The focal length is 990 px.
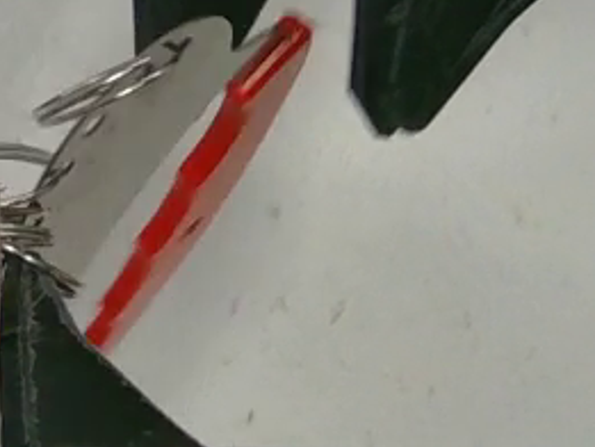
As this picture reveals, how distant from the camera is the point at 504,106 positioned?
46.6 cm

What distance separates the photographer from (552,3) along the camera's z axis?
498 mm

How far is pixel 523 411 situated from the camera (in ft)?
1.38

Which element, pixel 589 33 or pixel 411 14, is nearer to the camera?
pixel 411 14

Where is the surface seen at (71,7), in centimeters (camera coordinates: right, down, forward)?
(-9.0, -8.8, 39.1)

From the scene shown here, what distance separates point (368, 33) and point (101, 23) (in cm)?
25.7

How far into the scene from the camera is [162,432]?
0.269ft

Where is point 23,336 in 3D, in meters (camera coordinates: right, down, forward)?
(-0.029, 0.012, 0.102)

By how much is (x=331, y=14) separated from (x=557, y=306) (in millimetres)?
151

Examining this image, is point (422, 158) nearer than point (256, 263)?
No

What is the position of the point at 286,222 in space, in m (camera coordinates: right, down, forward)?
(-0.006, -0.001, 0.402)

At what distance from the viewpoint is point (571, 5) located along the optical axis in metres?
0.50

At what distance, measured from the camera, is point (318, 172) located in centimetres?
41.5

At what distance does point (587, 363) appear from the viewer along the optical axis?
1.442 ft

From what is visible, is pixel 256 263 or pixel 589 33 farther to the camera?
pixel 589 33

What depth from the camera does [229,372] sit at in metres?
0.37

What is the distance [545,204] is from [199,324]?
0.17m

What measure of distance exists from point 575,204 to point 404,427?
133mm

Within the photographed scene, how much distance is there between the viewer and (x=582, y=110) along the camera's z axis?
482 mm

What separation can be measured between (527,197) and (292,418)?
0.15 meters

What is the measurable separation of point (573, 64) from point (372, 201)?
0.13 meters

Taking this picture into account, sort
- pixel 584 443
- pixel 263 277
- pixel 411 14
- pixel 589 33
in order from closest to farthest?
1. pixel 411 14
2. pixel 263 277
3. pixel 584 443
4. pixel 589 33

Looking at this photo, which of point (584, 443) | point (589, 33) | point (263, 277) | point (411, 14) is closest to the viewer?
point (411, 14)
